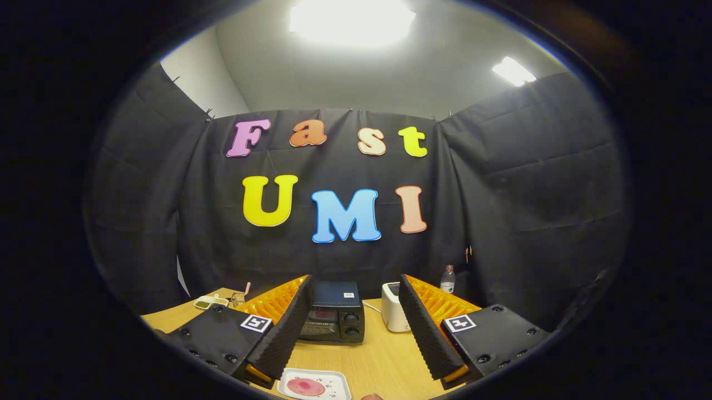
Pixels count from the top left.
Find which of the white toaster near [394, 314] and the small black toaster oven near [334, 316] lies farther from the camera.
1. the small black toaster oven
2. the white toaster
2
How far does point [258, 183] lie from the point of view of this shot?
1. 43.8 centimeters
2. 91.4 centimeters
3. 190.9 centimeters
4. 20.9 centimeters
2
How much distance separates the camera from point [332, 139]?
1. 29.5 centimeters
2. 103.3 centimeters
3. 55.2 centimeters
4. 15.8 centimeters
2
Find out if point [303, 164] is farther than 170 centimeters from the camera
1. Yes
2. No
2
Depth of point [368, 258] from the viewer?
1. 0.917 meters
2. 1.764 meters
1
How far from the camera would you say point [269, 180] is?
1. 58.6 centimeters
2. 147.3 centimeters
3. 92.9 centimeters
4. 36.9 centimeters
3
